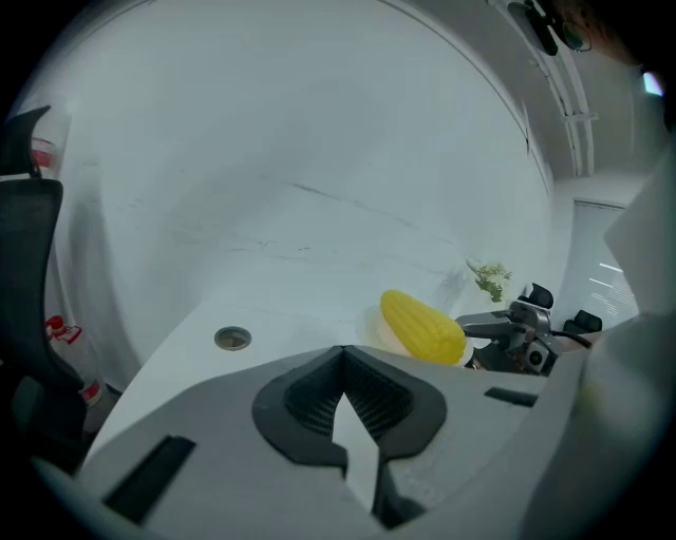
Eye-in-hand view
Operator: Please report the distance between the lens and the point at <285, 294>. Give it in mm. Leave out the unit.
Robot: 378
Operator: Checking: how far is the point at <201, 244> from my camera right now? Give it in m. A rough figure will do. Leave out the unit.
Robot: 0.29
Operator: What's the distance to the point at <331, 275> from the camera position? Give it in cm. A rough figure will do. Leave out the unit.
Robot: 40
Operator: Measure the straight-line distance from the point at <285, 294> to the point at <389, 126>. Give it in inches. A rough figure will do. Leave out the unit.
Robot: 21
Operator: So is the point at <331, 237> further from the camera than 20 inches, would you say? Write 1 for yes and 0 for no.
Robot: 0
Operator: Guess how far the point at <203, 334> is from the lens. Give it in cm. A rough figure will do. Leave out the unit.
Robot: 23
